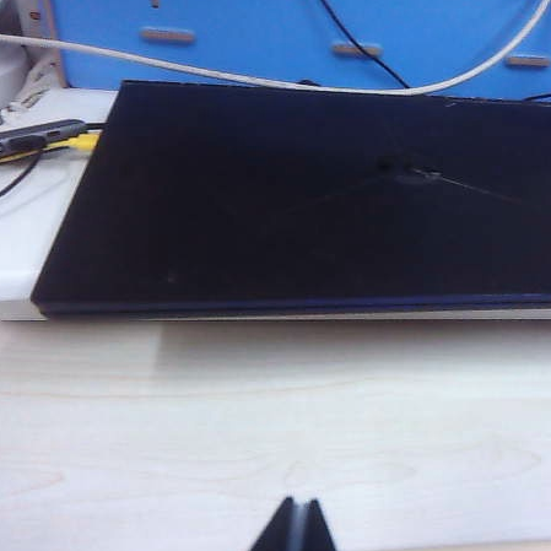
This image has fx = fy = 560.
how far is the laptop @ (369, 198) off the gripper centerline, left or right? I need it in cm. 1.5 to the right
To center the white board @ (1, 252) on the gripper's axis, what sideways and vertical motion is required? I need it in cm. 16.3 to the left, 3.8 down
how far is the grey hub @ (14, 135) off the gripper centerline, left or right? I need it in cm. 19.0 to the left
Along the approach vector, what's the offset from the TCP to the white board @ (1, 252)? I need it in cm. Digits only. 17.8
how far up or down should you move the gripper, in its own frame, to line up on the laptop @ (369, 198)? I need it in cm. 2.3 down
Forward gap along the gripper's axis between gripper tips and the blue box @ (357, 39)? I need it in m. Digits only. 0.429
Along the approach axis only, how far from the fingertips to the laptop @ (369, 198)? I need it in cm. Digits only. 21.4
